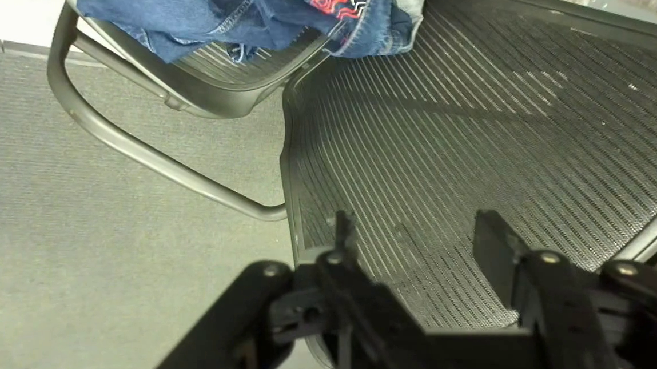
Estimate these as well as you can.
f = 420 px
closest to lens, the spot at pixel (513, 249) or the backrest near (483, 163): spot at pixel (513, 249)
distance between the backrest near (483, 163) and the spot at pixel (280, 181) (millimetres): 1037
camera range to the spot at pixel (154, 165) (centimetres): 58
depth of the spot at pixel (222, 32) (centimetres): 55
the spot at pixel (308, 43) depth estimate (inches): 28
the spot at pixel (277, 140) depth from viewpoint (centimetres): 136
